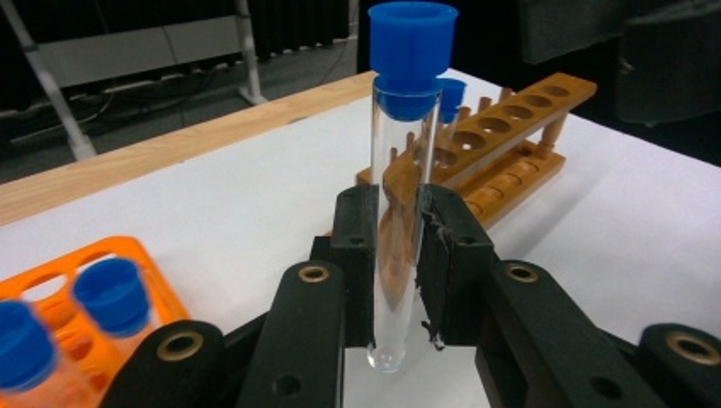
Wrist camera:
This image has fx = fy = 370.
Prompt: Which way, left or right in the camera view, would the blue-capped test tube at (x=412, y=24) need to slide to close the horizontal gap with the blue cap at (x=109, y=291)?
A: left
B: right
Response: A: left

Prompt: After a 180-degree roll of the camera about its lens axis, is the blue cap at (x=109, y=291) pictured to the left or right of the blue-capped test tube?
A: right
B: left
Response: A: right

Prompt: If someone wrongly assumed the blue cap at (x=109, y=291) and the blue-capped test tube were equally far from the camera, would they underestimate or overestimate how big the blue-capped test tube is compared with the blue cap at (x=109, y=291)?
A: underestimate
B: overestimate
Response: B: overestimate

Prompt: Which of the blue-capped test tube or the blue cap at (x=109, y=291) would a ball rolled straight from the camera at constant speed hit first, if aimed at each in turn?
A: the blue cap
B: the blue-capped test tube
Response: B: the blue-capped test tube

